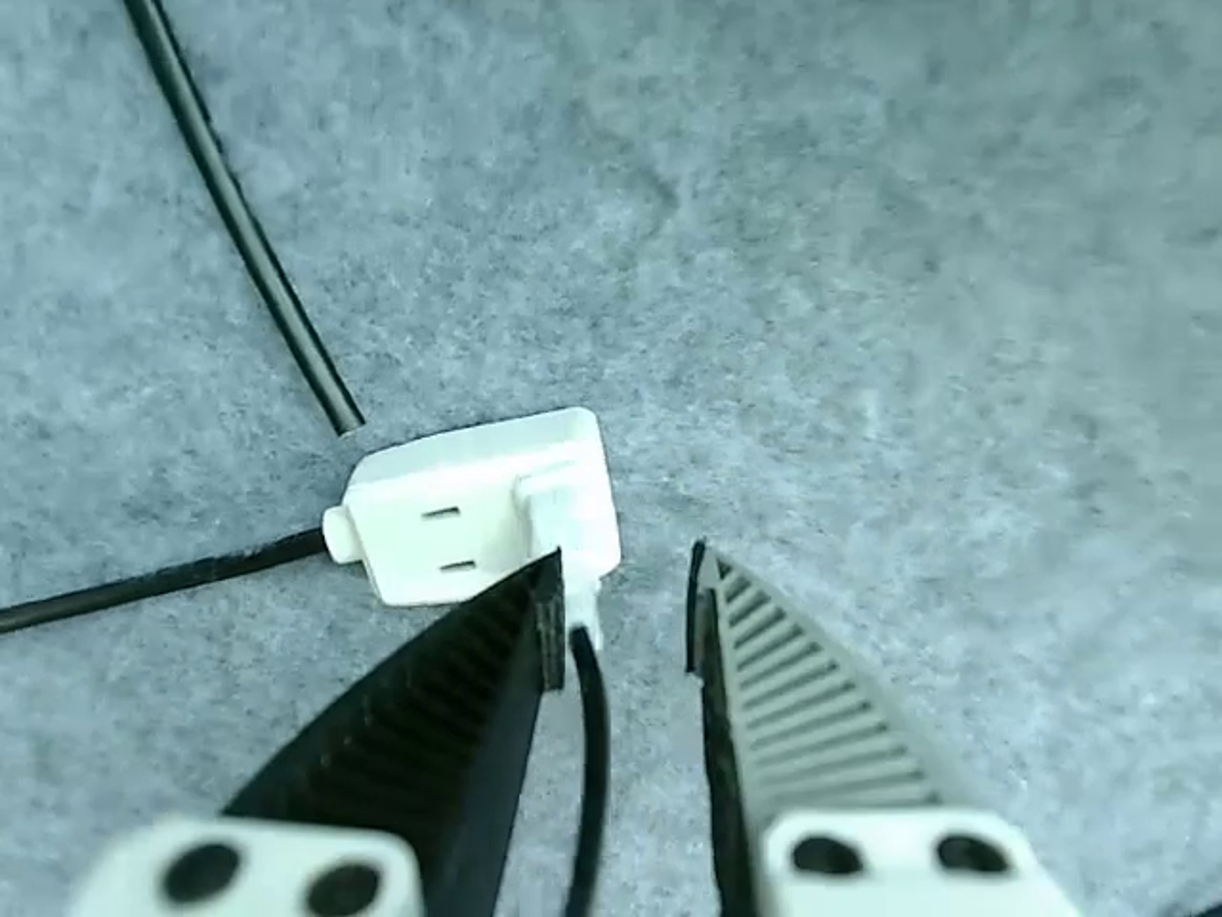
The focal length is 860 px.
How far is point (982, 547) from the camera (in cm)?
18.9
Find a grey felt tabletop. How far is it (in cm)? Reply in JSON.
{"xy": [919, 287], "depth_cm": 16.4}
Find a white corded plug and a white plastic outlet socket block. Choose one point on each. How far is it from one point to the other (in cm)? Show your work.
White corded plug: at (560, 514), depth ≈ 14.5 cm
White plastic outlet socket block: at (449, 518), depth ≈ 16.0 cm
Offset in the image plane ≈ 2.1 cm
Depth offset = 16.0 - 14.5 = 1.5 cm
Straight-line distance = √(offset in the image plane² + depth offset²) = √(2.1² + 1.5²) = 2.6 cm
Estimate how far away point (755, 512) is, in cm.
18.2
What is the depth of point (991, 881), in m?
0.073
